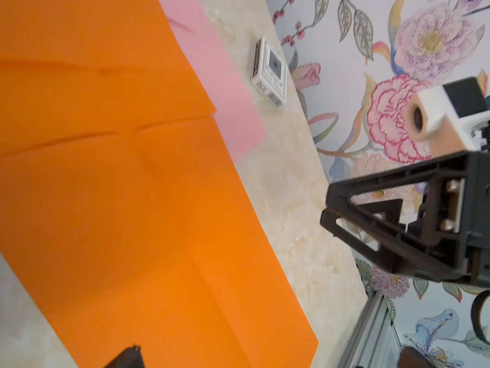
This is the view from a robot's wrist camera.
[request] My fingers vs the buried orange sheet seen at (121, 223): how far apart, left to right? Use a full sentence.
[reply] The left-right offset of the buried orange sheet seen at (121, 223) with respect to the end effector is 113 millimeters left.
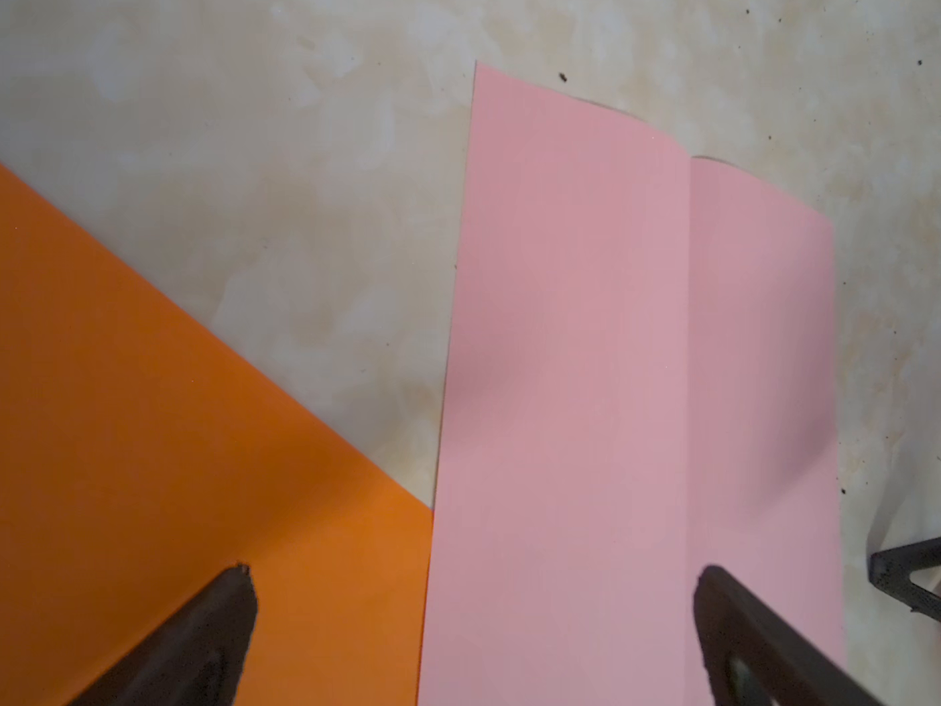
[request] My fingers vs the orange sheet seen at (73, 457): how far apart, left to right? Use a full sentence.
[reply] The left-right offset of the orange sheet seen at (73, 457) with respect to the end effector is 87 millimeters left.
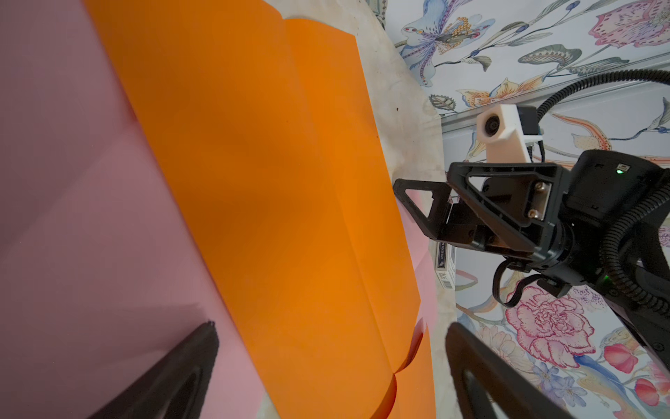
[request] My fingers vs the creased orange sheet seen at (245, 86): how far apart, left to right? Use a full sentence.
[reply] The left-right offset of the creased orange sheet seen at (245, 86) with respect to the end effector is 43 millimeters left.
